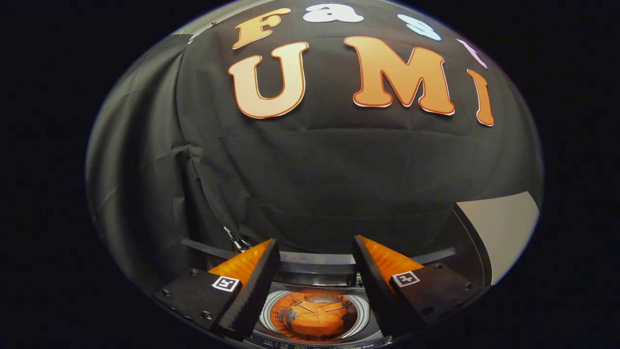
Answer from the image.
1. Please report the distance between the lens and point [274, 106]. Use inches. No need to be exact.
Approx. 18 in.
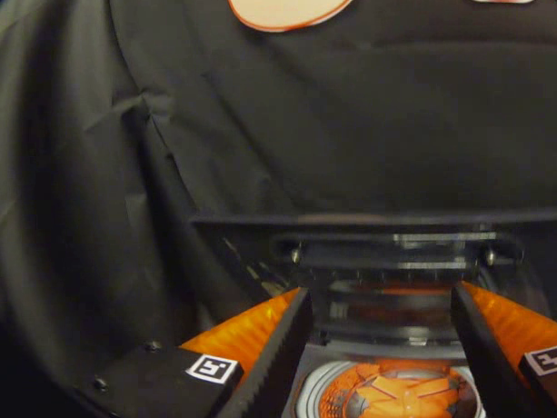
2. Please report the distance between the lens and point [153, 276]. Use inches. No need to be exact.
Approx. 29 in.
